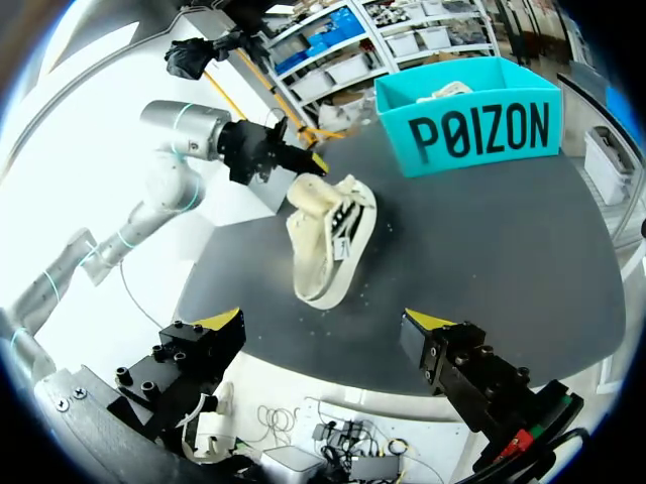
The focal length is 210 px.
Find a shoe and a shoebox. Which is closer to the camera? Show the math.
Shoe: at (330, 227), depth ~ 32.6 cm
Shoebox: at (488, 125), depth ~ 25.2 cm
Comparison: 25.2 < 32.6
Answer: shoebox
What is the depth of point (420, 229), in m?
0.33
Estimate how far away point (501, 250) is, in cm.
23.2
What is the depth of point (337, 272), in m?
0.33
